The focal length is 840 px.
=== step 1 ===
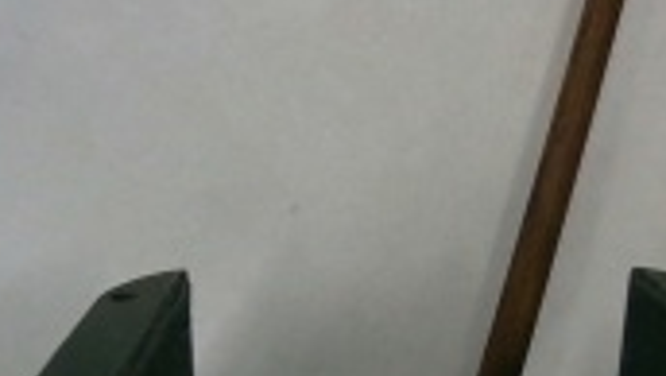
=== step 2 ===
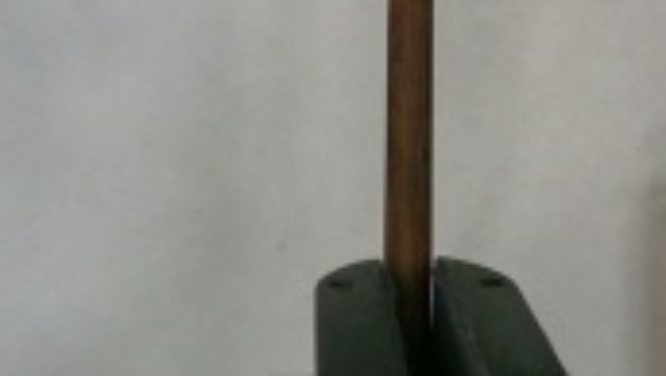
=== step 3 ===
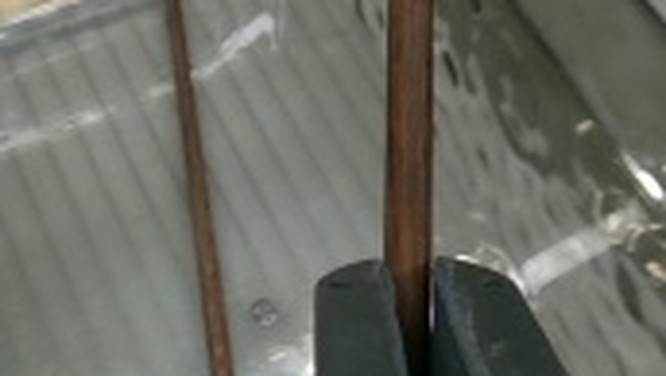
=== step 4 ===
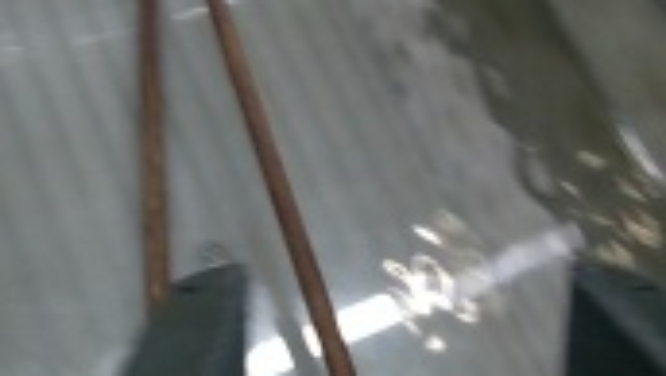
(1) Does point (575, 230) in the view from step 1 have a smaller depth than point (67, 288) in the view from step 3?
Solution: yep
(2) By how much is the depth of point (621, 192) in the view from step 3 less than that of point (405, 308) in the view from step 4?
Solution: 0.039 meters
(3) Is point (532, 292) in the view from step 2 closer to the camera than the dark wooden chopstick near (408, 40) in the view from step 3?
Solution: nope
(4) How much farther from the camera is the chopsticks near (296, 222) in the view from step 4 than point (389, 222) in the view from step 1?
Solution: 0.097 meters
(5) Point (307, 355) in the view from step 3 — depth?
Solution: approx. 0.233 meters
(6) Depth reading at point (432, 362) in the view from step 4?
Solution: approx. 0.224 meters
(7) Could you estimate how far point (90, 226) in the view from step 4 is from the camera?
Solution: approx. 0.223 meters
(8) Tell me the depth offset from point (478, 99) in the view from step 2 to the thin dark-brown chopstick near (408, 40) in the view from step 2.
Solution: approx. -0.057 meters
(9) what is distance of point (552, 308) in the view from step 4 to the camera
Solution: approx. 0.240 meters
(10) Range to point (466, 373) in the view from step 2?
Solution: approx. 0.080 meters
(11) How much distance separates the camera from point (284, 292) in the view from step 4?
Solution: approx. 0.225 meters
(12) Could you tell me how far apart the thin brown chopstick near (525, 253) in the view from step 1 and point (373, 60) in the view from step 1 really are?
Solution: approx. 0.038 meters
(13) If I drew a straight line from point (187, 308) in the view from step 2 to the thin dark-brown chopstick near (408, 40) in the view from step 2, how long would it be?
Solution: approx. 0.069 meters
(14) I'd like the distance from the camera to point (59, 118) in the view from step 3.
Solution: approx. 0.264 meters
